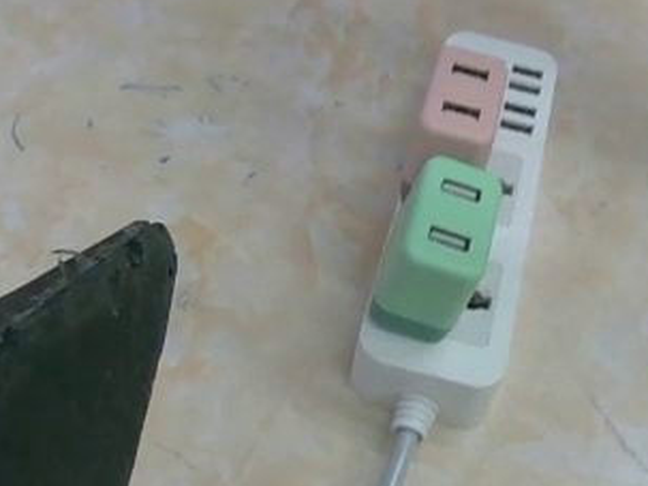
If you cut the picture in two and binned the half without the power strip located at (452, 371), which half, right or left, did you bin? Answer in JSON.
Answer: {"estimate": "left"}
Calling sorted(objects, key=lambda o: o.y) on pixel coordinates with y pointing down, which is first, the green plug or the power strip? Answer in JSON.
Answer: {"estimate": "the green plug"}
